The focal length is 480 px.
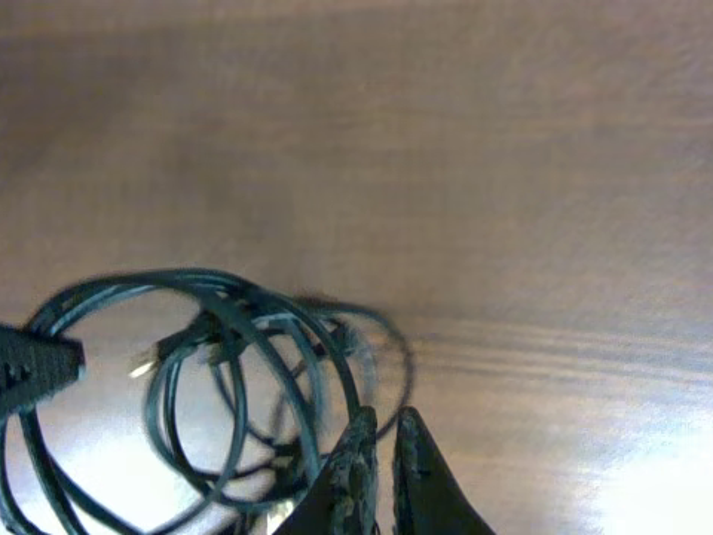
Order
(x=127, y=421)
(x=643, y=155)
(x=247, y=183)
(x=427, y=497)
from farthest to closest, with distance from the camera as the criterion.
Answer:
(x=127, y=421) → (x=247, y=183) → (x=643, y=155) → (x=427, y=497)

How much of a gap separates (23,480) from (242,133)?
0.365m

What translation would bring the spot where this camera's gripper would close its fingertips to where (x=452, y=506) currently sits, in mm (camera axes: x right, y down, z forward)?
(7, -5, -35)

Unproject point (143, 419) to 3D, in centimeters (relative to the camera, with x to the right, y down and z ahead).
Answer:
(-17.9, 12.8, 41.5)

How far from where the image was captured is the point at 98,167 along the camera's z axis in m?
0.420

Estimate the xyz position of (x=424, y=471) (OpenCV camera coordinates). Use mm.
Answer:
(10, 29, 67)

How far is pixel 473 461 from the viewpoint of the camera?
1.155ft

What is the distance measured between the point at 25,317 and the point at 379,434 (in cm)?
32.8

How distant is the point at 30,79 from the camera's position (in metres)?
0.434

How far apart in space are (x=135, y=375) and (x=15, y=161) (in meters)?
0.219

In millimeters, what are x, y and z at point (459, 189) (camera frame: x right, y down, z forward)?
(76, -57, 350)

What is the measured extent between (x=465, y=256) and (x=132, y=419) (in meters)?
0.309

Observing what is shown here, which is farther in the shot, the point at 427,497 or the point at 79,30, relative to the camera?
the point at 79,30

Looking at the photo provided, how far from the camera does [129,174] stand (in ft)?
1.354

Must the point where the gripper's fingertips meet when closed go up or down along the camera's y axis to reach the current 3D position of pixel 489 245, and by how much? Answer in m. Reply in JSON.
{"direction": "up", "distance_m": 0.050}

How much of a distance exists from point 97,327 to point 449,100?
0.346 m

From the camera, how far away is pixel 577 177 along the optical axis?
13.03 inches

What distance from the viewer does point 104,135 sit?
418 millimetres

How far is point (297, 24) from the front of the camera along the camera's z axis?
376 millimetres

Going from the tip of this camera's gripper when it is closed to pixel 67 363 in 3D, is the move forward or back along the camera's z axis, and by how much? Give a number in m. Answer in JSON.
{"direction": "forward", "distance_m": 0.103}

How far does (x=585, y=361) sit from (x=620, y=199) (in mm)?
116

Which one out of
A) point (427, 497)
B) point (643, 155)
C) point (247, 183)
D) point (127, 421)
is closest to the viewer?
point (427, 497)

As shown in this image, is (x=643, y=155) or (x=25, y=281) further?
(x=25, y=281)

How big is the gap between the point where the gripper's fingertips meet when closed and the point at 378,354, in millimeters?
274

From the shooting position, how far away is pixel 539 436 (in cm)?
34.0

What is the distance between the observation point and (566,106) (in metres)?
0.332
